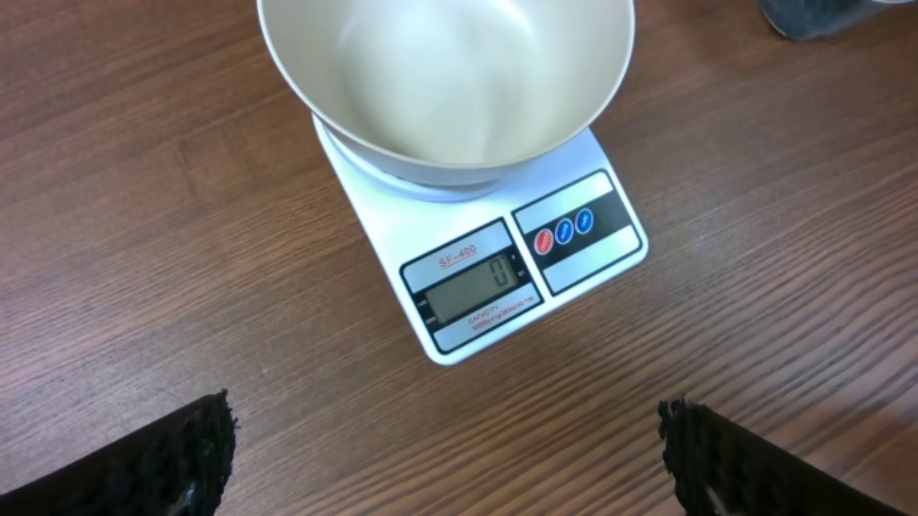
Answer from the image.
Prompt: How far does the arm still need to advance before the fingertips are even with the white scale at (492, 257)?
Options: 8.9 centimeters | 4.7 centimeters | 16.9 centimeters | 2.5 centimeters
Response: 16.9 centimeters

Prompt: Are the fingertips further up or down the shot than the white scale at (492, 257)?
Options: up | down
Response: down

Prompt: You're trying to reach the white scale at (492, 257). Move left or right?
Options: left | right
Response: right

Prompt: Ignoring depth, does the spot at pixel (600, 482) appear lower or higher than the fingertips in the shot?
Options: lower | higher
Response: lower

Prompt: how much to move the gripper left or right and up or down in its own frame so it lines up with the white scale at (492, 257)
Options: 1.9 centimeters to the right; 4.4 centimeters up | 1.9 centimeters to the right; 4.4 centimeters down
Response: 1.9 centimeters to the right; 4.4 centimeters down

